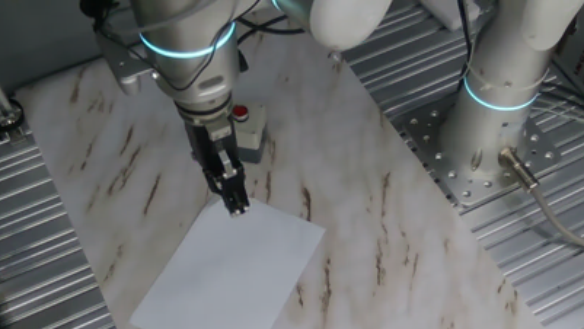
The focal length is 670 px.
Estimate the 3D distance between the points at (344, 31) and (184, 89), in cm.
19.8
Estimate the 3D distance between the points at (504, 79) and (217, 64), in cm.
50.5
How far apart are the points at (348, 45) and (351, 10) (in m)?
0.047
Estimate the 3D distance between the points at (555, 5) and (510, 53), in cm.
10.6
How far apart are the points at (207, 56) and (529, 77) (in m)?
0.548
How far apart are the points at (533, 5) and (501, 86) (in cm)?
17.1
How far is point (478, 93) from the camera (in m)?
1.083
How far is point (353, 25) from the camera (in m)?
0.641
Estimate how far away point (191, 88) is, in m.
0.729
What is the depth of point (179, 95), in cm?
74.1
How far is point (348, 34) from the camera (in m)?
0.648
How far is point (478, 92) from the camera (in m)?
1.081
